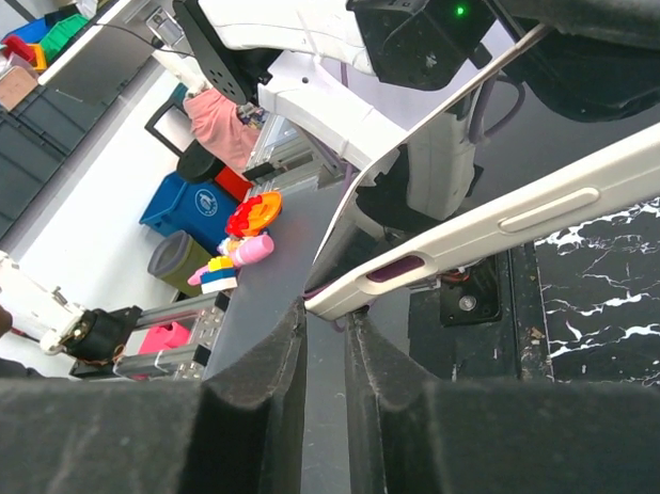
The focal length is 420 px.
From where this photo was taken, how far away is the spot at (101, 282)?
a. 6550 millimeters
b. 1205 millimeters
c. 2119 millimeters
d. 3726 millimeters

c.

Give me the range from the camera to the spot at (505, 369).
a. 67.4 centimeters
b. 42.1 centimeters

b.

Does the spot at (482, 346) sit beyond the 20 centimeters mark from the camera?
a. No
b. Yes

b.

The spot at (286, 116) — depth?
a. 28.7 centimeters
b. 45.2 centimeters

b.

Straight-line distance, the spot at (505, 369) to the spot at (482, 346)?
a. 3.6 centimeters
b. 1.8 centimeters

a.

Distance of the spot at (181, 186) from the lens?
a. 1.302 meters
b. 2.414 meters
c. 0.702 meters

b.

